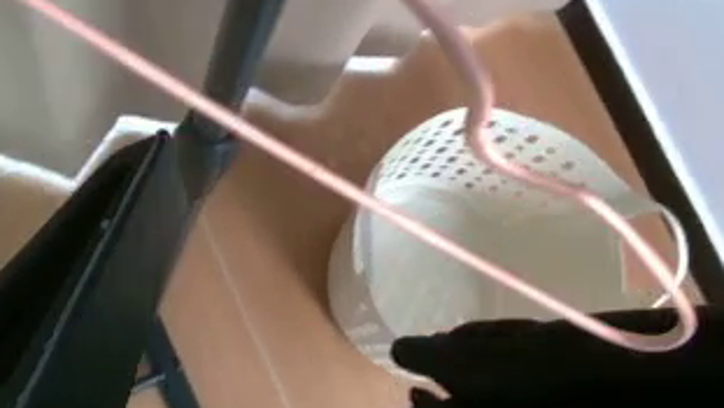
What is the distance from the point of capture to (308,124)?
1278 mm

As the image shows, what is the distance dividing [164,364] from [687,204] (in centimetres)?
93.9

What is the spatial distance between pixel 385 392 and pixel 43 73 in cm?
68.7

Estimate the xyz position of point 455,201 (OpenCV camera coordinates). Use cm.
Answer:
(15.1, -0.5, 123.0)

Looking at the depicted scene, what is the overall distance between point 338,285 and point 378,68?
0.450 metres

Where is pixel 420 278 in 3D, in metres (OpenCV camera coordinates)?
(0.094, 0.119, 1.228)

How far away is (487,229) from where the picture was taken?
1248 millimetres

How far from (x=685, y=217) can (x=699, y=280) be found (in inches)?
5.73

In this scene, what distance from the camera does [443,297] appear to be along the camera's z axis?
123.0 cm

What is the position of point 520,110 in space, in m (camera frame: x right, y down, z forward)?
(0.287, -0.171, 1.367)

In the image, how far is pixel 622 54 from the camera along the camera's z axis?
135.0 centimetres

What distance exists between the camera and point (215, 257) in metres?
1.161

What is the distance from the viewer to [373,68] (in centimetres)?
135.2

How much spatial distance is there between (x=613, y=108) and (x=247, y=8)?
4.254 feet

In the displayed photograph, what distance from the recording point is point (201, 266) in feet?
3.781

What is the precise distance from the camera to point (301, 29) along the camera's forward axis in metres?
0.973

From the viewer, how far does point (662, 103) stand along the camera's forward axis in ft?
4.317
